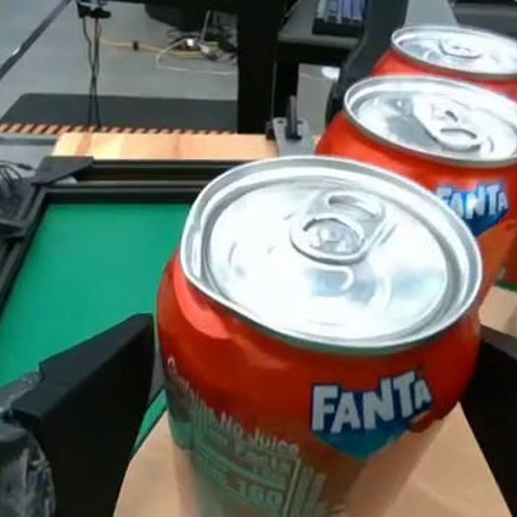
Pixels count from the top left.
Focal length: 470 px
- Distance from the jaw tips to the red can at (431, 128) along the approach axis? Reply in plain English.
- In the gripper's forward direction, the gap from the tips to the red can at (431, 128) measures 3 cm.
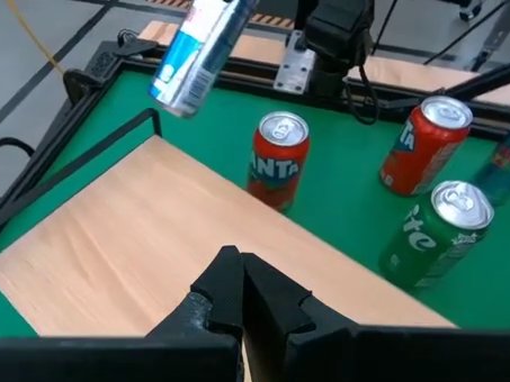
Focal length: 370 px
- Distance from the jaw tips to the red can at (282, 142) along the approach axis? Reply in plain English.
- In the gripper's forward direction, the gap from the tips to the red can at (282, 142) measures 30 cm.
